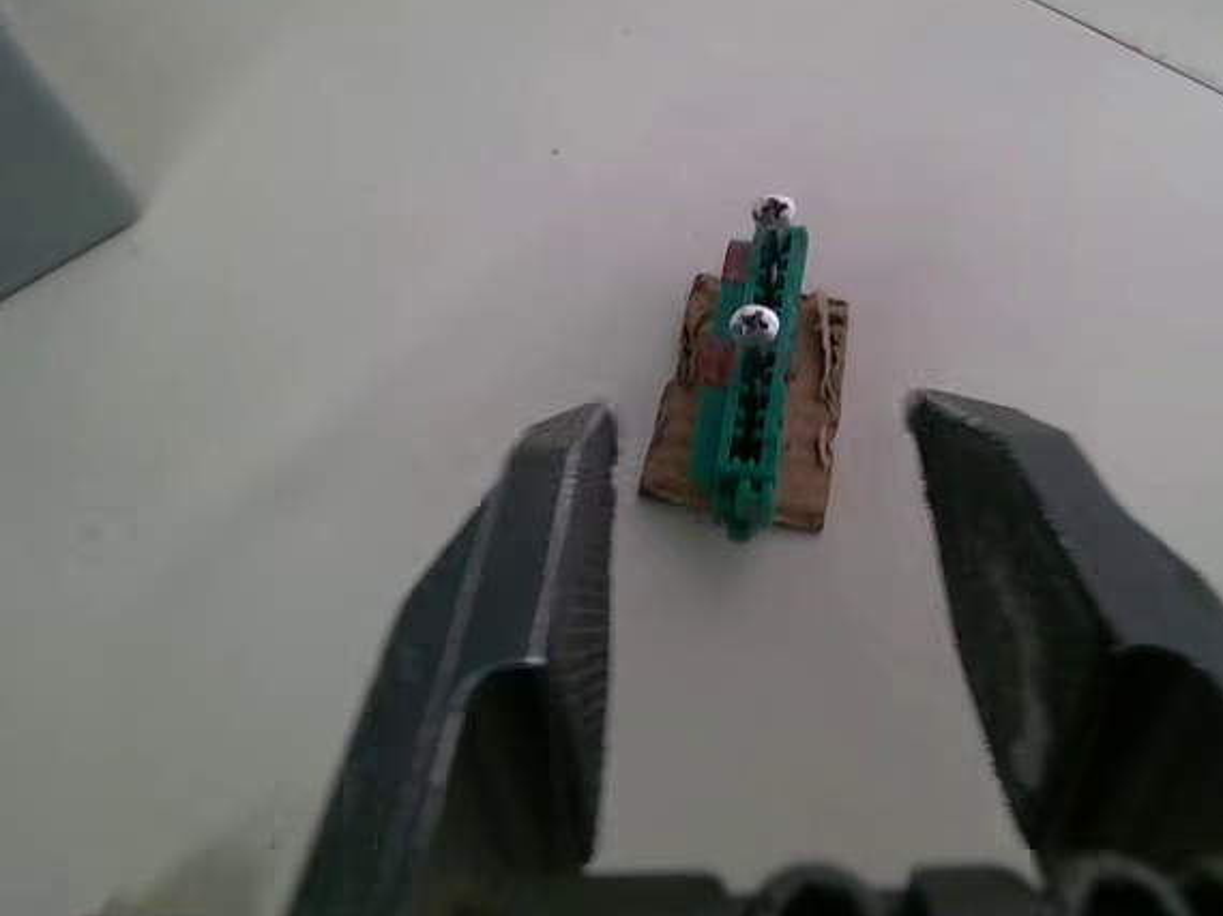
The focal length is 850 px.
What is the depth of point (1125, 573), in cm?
6.3
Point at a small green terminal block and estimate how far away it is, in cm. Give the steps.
Position in the image: (745, 380)
Endpoints: (727, 532), (768, 197)
Span in the image = sqrt((768 - 727)^2 + (532 - 197)^2) = 337 px
Actual span ≈ 5.2 cm
Distance from the camera = focal length * actual span / span in the image = 850 * 5.2 / 337 = 13.1 cm
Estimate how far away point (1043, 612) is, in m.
0.07
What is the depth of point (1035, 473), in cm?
7.1
